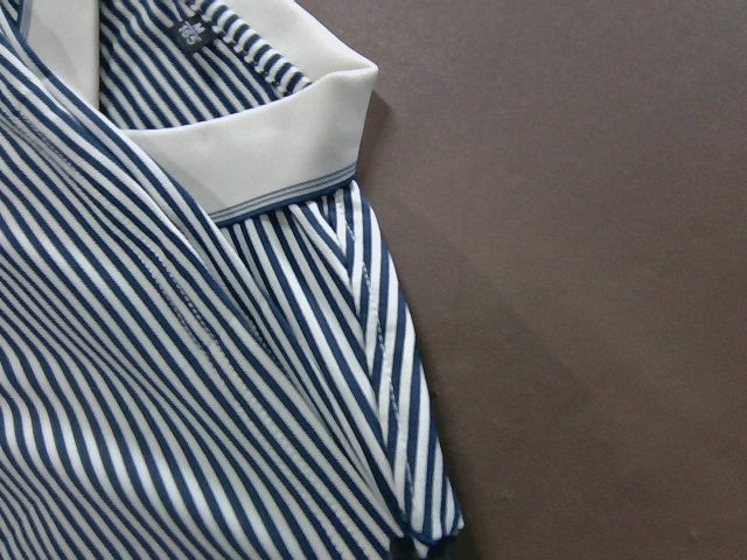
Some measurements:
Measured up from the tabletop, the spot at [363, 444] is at 0.7 inches.
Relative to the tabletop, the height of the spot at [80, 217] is 0.7 inches.
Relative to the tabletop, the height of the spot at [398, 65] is 0.0 inches.
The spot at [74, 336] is 0.6 inches above the tabletop.
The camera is 7.5 inches above the tabletop.
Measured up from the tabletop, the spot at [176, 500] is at 0.8 inches.
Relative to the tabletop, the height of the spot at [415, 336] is 0.0 inches.
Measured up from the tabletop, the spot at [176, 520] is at 0.8 inches.
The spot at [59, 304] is 0.8 inches above the tabletop.
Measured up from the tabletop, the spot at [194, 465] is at 0.6 inches.
